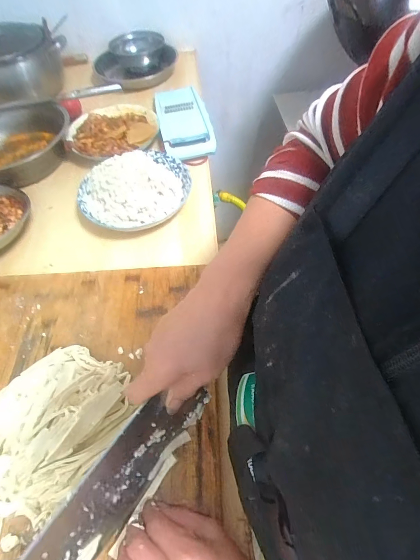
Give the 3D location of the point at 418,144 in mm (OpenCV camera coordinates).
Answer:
(100, -65, 160)

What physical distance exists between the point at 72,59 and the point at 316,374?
4.165 feet

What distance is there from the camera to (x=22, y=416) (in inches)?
13.72

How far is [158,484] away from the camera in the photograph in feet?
1.118

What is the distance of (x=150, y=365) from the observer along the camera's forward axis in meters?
0.269

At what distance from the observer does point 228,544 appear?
283mm

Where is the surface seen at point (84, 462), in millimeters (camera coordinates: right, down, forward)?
(-123, 179, 325)

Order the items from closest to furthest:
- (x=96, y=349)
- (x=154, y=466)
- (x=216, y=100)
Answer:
(x=154, y=466)
(x=96, y=349)
(x=216, y=100)

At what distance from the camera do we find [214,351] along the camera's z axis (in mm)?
271

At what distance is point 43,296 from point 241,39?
99.8cm

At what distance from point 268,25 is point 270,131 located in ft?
1.001

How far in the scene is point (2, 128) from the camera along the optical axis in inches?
30.09

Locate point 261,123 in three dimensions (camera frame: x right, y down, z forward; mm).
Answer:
(178, -539, 1143)

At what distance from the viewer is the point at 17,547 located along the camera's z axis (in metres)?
0.321

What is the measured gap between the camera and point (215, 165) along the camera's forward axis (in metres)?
1.227

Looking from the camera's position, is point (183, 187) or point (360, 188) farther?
point (183, 187)

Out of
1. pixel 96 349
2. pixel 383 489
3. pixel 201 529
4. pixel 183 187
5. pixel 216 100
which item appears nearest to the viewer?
pixel 383 489

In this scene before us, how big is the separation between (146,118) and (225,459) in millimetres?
709

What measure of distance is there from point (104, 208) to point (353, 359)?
50.6 cm

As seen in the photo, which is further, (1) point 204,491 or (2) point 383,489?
(1) point 204,491

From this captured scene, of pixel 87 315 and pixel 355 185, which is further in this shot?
pixel 87 315

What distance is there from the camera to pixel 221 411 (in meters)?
0.380

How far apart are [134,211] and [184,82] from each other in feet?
2.002
